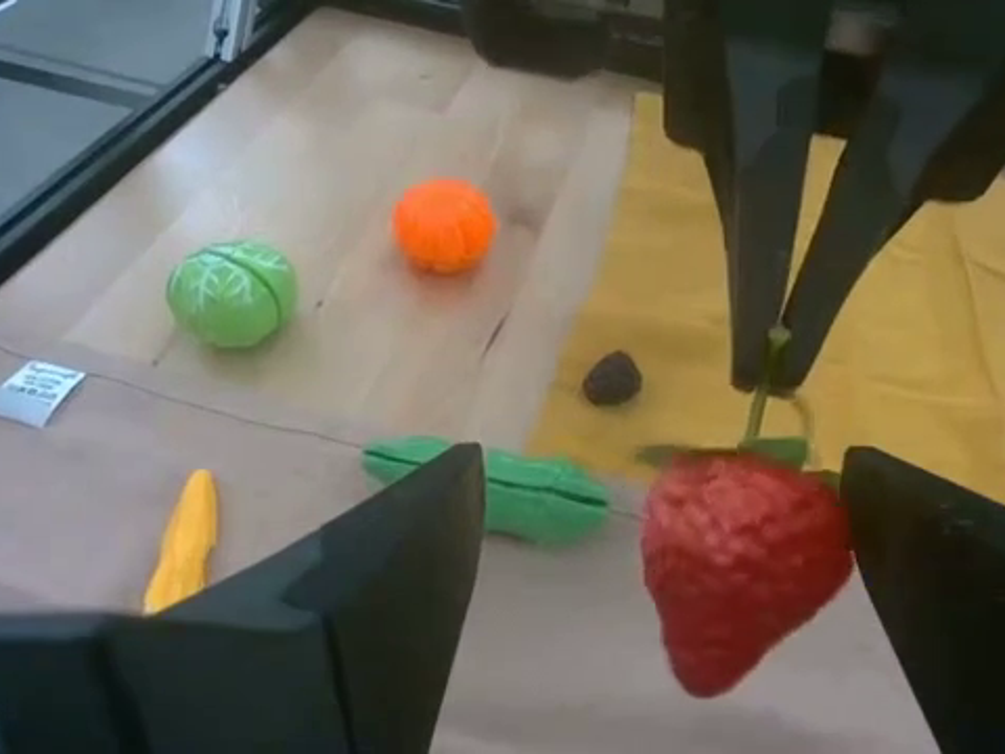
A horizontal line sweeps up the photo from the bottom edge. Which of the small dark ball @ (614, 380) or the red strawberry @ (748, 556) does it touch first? The red strawberry
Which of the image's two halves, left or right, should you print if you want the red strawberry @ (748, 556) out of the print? Left
